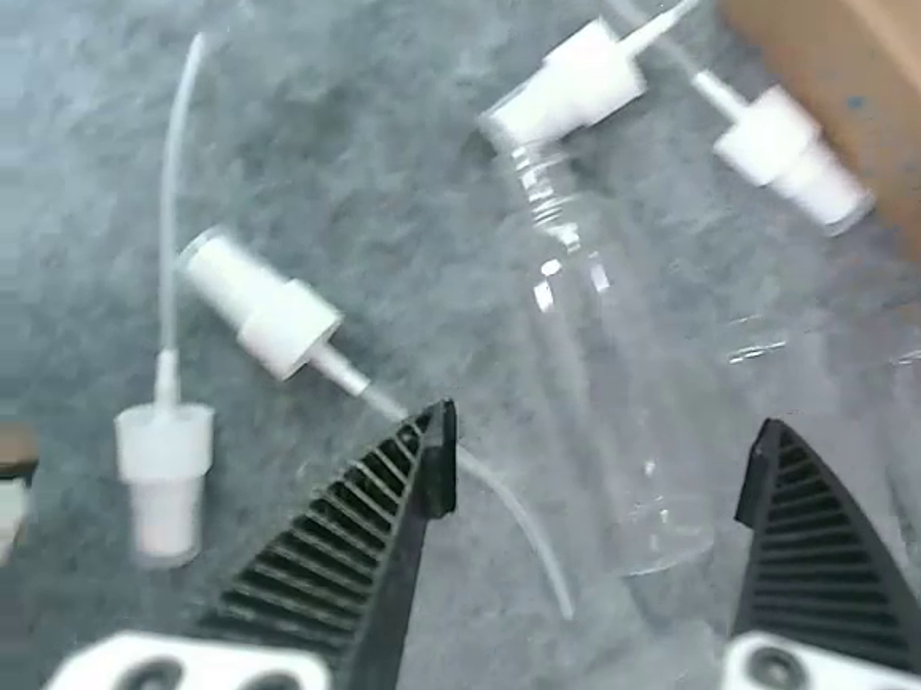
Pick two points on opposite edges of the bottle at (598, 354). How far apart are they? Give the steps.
True size: about 13.5 cm
Opposite edges: (505, 153), (695, 560)
Size in pixels = sqrt((695 - 505)^2 + (560 - 153)^2) = 449 px
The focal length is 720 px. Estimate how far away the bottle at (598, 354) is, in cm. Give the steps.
Depth = focal length * true size / size in pixels = 720 * 13.5 / 449 = 21.6 cm
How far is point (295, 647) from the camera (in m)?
0.081
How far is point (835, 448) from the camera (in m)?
0.220
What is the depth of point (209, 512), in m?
0.208
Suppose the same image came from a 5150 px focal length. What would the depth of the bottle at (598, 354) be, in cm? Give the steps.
Depth = focal length * true size / size in pixels = 5150 * 13.5 / 449 = 154.8 cm
